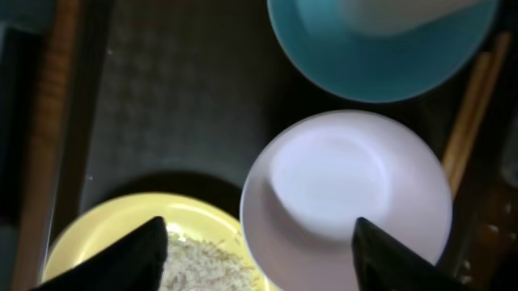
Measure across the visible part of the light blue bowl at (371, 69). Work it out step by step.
Actual size ~ 10.1 cm
Opposite edges: (285, 51), (475, 51)
Size in pixels = 475 - 285 = 190 px
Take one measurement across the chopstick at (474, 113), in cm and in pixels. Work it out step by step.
Actual size ~ 1.7 cm
Opposite edges: (460, 108), (483, 116)
Size in pixels = sqrt((483 - 460)**2 + (116 - 108)**2) = 24 px
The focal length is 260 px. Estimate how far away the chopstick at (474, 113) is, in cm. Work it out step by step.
Depth = focal length * actual size / size in pixels = 260 * 1.7 / 24 = 18.4 cm
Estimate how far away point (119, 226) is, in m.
0.20
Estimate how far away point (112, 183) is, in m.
0.20
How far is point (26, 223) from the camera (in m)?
0.21
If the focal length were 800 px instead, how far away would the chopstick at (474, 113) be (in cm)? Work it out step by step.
Depth = focal length * actual size / size in pixels = 800 * 1.7 / 24 = 56.7 cm
